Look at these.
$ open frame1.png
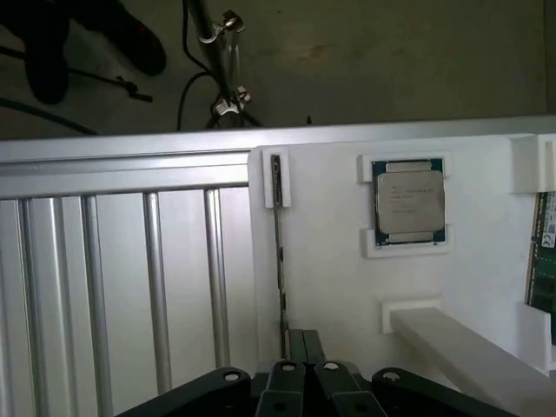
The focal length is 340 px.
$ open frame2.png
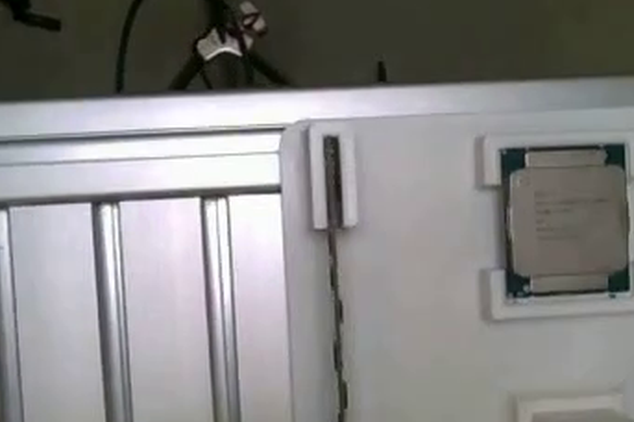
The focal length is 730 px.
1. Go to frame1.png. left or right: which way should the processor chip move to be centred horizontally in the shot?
left
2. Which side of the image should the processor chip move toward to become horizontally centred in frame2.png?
left
